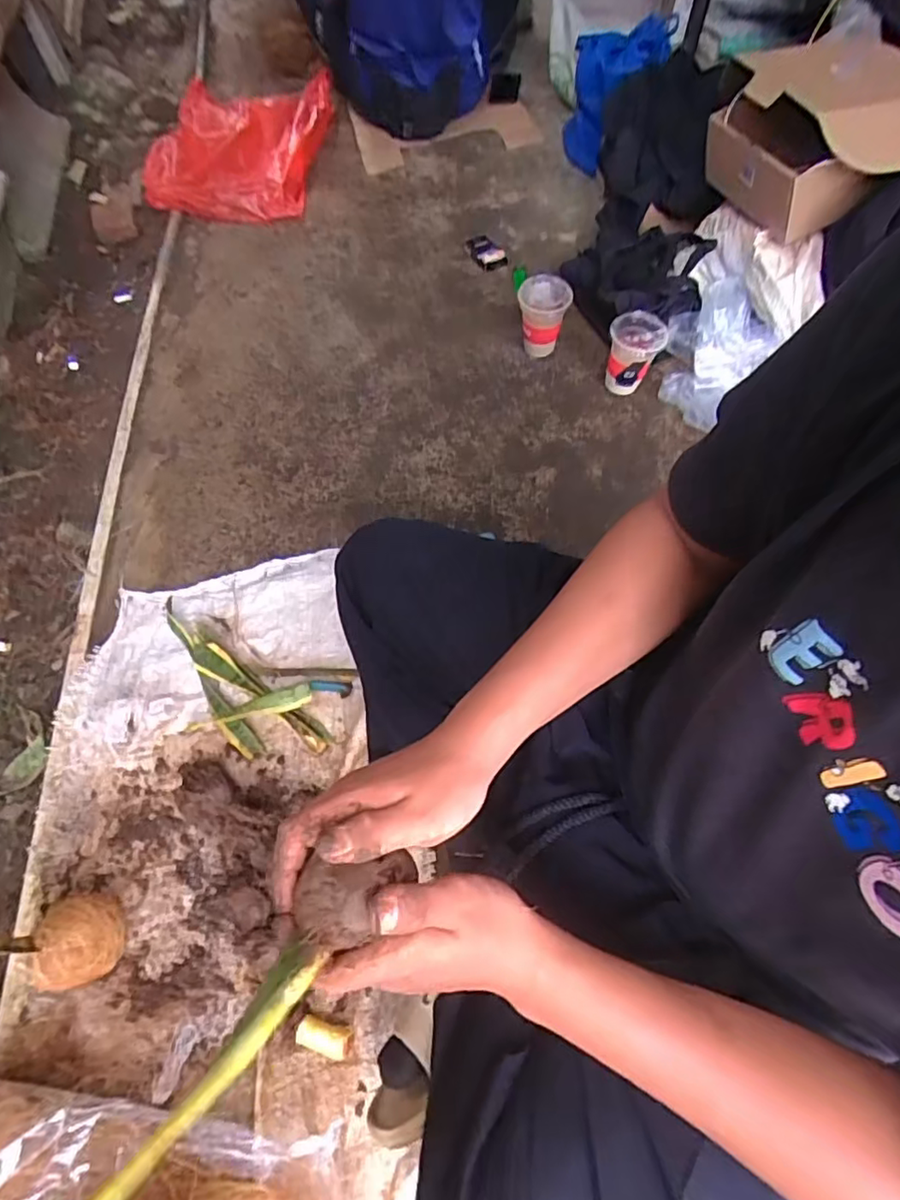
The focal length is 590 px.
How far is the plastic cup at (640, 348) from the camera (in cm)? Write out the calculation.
Opposite edges: (656, 316), (606, 389)
Real size ~ 15.5 cm
Size in the image = sqrt((656 - 606)**2 + (389 - 316)**2) = 88 px
Depth = focal length * real size / size in the image = 590 * 15.5 / 88 = 103.9 cm
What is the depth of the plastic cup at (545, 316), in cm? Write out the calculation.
Opposite edges: (534, 274), (545, 358)
Real size ~ 15.4 cm
Size in the image = sqrt((545 - 534)**2 + (358 - 274)**2) = 85 px
Depth = focal length * real size / size in the image = 590 * 15.4 / 85 = 106.9 cm
